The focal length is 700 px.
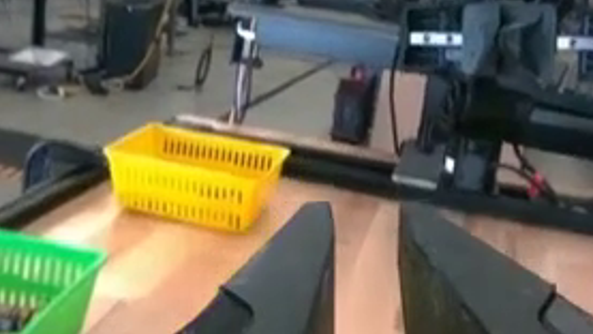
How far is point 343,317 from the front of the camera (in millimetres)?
512

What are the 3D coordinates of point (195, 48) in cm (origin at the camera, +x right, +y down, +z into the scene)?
(-78.4, -93.2, 536.7)

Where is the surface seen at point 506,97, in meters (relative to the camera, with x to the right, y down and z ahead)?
(0.216, -0.072, 0.709)

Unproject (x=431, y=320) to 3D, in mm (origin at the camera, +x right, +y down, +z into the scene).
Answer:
(17, 19, 88)

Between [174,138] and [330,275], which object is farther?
[174,138]

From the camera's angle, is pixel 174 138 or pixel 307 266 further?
pixel 174 138

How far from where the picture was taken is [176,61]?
5.104 m

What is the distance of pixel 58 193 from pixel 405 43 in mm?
343

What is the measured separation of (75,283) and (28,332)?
0.168 feet

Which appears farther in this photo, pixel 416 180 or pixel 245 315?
pixel 416 180

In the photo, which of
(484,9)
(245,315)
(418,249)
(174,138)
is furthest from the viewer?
(174,138)

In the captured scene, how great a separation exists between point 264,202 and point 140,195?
117 mm

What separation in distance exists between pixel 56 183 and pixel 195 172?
0.469 ft

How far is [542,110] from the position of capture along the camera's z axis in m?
1.007

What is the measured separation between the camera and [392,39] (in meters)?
1.091

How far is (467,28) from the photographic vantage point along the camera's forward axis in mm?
573

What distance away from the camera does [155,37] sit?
443.4 centimetres

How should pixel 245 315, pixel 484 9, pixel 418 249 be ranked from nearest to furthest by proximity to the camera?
pixel 245 315
pixel 418 249
pixel 484 9

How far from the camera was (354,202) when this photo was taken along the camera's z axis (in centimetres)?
74.0

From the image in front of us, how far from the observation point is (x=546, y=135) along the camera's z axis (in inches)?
38.88

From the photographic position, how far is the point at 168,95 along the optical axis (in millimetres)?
4320

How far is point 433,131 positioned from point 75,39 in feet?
14.479

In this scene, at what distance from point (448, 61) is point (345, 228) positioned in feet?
0.617
